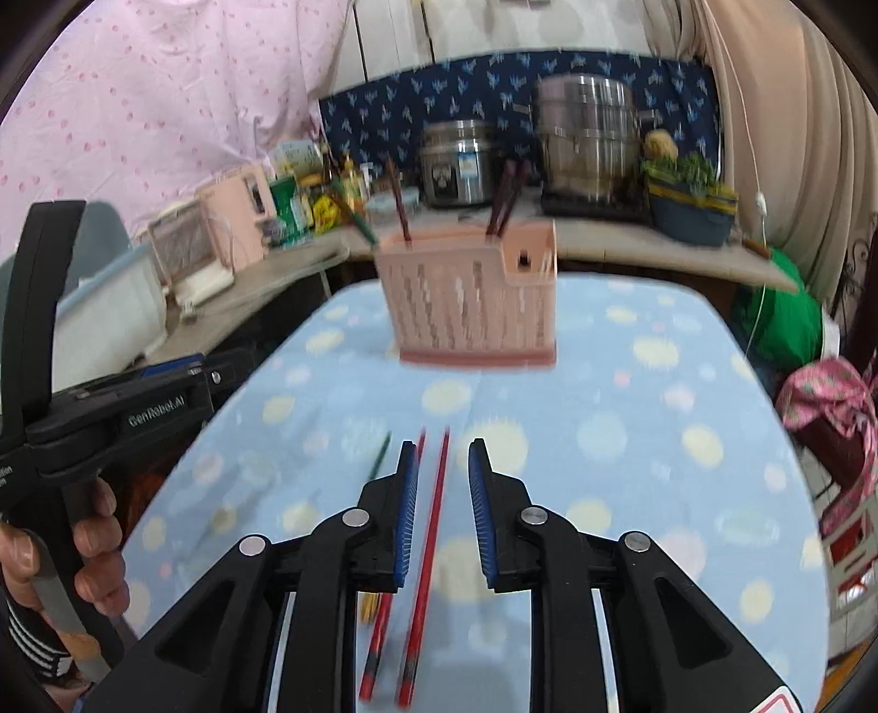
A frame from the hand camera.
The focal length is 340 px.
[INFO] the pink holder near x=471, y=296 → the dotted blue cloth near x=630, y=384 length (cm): 19
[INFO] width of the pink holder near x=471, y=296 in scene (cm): 18
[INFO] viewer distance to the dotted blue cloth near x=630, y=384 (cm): 32
